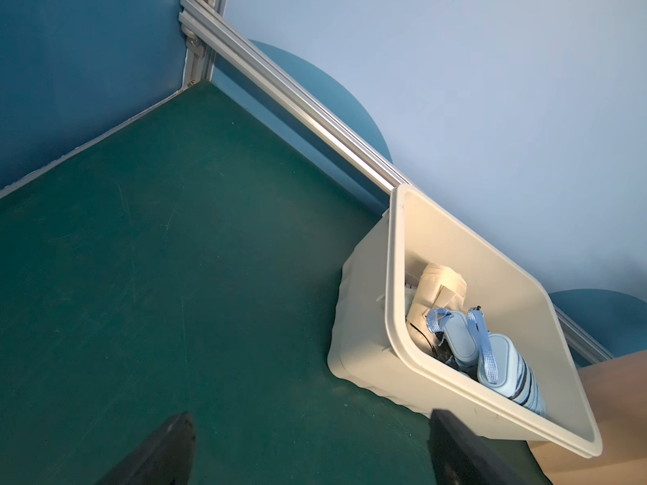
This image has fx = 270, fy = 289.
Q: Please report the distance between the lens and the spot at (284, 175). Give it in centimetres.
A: 42.7 centimetres
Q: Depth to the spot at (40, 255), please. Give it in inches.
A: 8.6 inches
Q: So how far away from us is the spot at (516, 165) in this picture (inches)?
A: 16.7 inches
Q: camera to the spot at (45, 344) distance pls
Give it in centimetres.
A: 19.4 centimetres
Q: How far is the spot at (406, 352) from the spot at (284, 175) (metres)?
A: 0.311 metres
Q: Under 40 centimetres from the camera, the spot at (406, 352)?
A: yes
